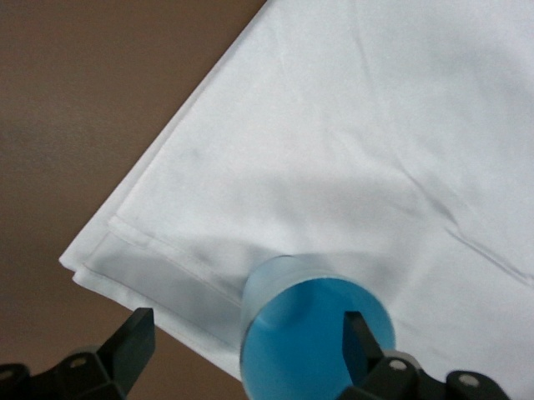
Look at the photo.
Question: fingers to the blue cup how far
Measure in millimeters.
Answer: Roughly 72 millimetres

